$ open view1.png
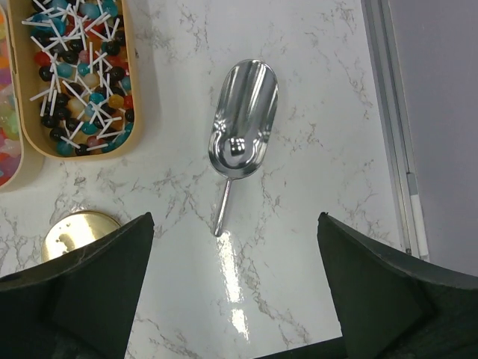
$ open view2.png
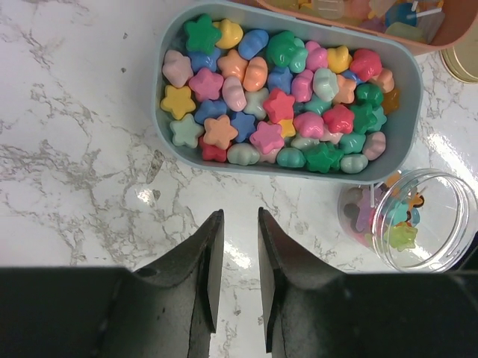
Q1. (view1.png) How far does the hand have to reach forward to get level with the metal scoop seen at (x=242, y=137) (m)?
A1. 0.168

